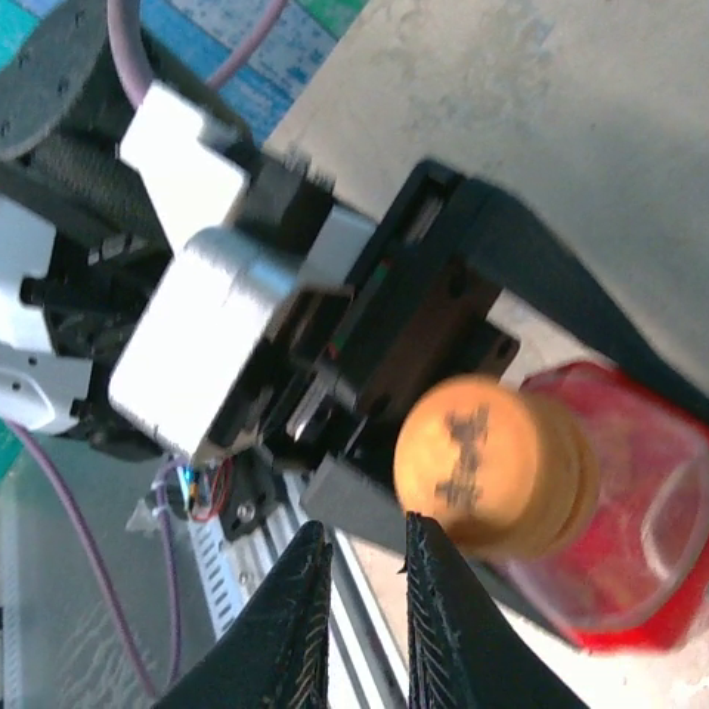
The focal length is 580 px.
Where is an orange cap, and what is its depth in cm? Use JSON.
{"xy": [495, 461], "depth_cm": 9.0}
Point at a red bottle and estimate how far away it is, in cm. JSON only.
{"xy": [632, 523], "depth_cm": 11.3}
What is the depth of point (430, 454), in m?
0.098
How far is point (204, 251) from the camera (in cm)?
10.3
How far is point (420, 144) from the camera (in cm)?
45.4
